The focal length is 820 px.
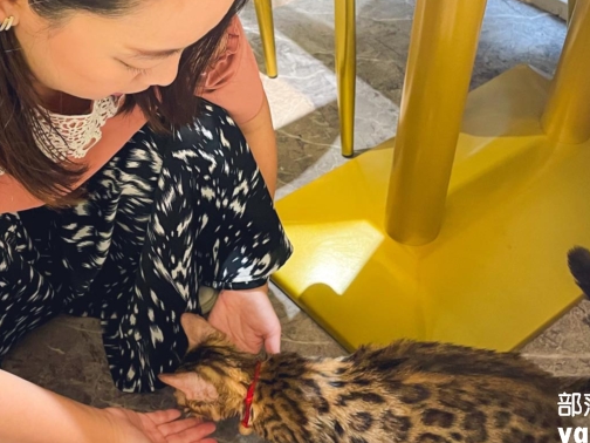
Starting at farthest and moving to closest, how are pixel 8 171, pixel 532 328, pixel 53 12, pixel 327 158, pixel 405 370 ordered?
pixel 327 158, pixel 532 328, pixel 405 370, pixel 8 171, pixel 53 12

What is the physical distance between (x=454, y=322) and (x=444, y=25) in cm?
44

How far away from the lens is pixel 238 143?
3.31 ft

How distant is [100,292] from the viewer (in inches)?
43.5

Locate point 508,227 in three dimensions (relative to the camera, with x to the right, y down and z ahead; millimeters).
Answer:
(332, 8, 1347)

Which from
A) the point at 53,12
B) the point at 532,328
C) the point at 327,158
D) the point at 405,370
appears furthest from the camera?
the point at 327,158

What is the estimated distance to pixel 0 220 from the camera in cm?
91

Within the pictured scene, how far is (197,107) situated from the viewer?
951 millimetres

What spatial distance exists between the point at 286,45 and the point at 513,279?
0.74 metres

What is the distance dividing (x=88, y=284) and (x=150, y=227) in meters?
0.17

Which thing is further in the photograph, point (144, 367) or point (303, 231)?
point (303, 231)

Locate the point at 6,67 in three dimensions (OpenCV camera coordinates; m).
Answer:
(-0.25, -0.13, 0.69)

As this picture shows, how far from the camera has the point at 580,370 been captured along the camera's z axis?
4.04 feet

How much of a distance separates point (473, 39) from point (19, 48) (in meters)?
0.59

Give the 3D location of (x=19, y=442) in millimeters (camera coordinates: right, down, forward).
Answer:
(-293, 235, 866)

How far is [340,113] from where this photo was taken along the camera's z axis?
1.50 meters

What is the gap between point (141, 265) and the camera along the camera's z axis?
0.99 meters

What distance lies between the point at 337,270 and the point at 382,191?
0.19m

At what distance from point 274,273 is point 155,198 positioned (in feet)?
1.25

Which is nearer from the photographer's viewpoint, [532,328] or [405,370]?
[405,370]

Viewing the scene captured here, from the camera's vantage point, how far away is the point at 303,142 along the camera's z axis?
5.05ft

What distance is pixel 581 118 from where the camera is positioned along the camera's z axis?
1.45 meters

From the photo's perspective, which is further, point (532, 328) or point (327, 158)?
point (327, 158)
